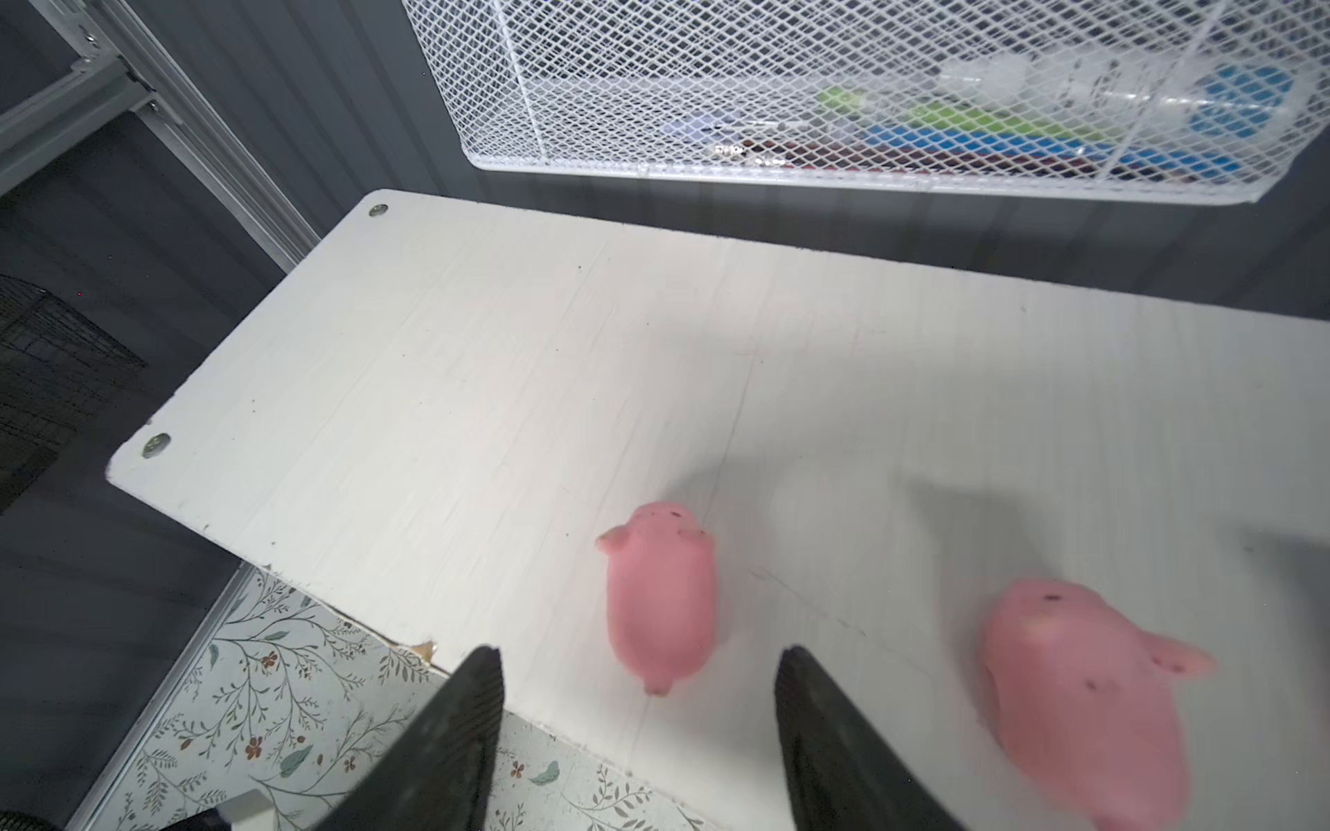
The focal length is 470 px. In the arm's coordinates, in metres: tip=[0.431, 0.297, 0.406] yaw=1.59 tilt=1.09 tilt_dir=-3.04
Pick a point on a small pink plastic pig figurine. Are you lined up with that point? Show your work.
Small pink plastic pig figurine: pixel (662, 564)
Spot straight below the gripper: (656, 691)
Error right in the image: about 0.003 m
Error up in the image: about 0.026 m
Image right, in the arm's axes = (cos(yaw), sin(yaw)) = (cos(1.59), sin(1.59)) = (-0.019, 1.000)
Image up, in the arm's axes = (-sin(yaw), cos(yaw)) = (-1.000, -0.019)
Move = error right * image right + error up * image up = 0.003 * (-0.019, 1.000) + 0.026 * (-1.000, -0.019) = (-0.026, 0.003) m
Target = tip + move = (0.431, 0.297) + (-0.026, 0.003) = (0.405, 0.300) m
Length of the move = sqrt((-0.026)^2 + 0.003^2) = 0.026 m
Lined up (within 0.02 m)? 0.026 >= 0.02, so no
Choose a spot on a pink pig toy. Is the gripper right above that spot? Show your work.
Pink pig toy: pixel (1087, 717)
Spot straight below the gripper: (656, 691)
Error right in the image: about 0.091 m
Error up in the image: about -0.008 m
Image right, in the arm's axes = (cos(yaw), sin(yaw)) = (cos(1.59), sin(1.59)) = (-0.019, 1.000)
Image up, in the arm's axes = (-sin(yaw), cos(yaw)) = (-1.000, -0.019)
Move = error right * image right + error up * image up = 0.091 * (-0.019, 1.000) + (-0.008) * (-1.000, -0.019) = (0.006, 0.091) m
Target = tip + move = (0.431, 0.297) + (0.006, 0.091) = (0.437, 0.388) m
Length of the move = sqrt(0.006^2 + 0.091^2) = 0.091 m
Lined up (within 0.02 m)? 0.091 >= 0.02, so no
